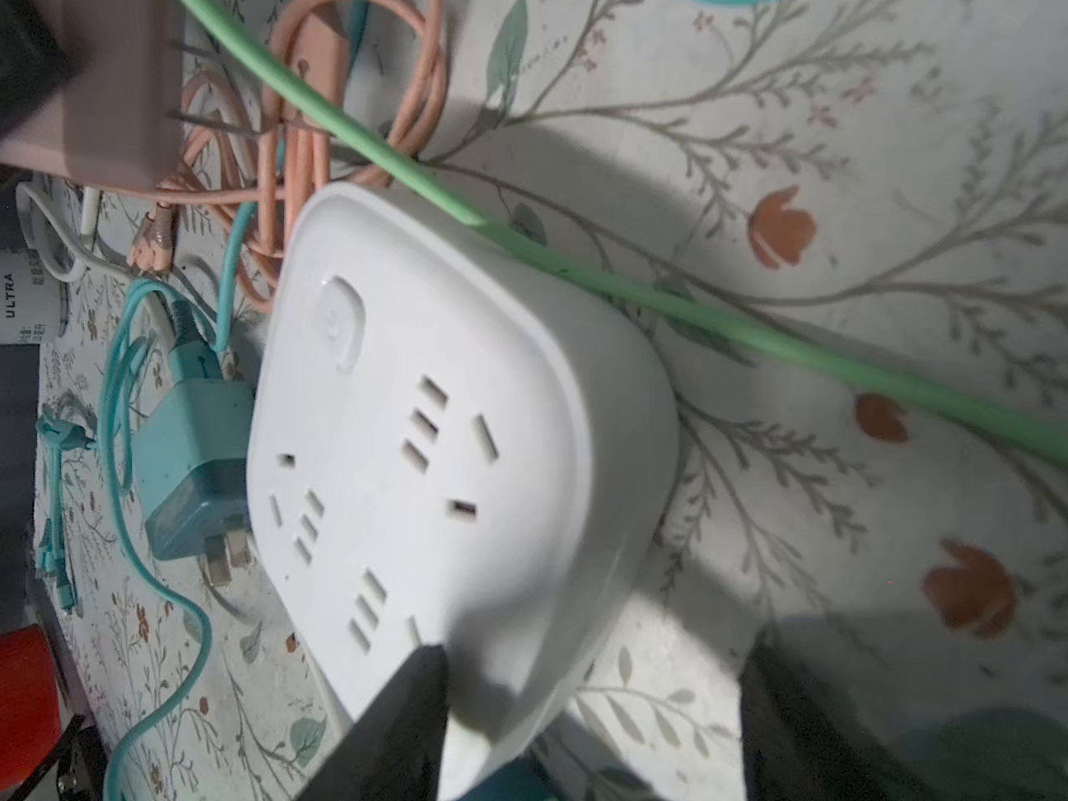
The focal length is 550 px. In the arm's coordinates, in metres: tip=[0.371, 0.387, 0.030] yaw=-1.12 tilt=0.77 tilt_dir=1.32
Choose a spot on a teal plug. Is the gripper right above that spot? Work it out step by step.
Teal plug: pixel (191, 443)
Spot straight below the gripper: (589, 676)
Offset right in the image ≈ -0.152 m
Offset up in the image ≈ 0.026 m
Image right, in the arm's axes = (cos(yaw), sin(yaw)) = (cos(-1.12), sin(-1.12)) = (0.436, -0.900)
Image up, in the arm's axes = (-sin(yaw), cos(yaw)) = (0.900, 0.436)
Move = offset right * image right + offset up * image up = -0.152 * (0.436, -0.900) + 0.026 * (0.900, 0.436) = (-0.043, 0.148) m
New position = tip + move = (0.371, 0.387) + (-0.043, 0.148) = (0.328, 0.535) m
Distance to move = sqrt((-0.043)^2 + 0.148^2) = 0.154 m
Lined up (within 0.02 m)? 0.154 >= 0.02, so no
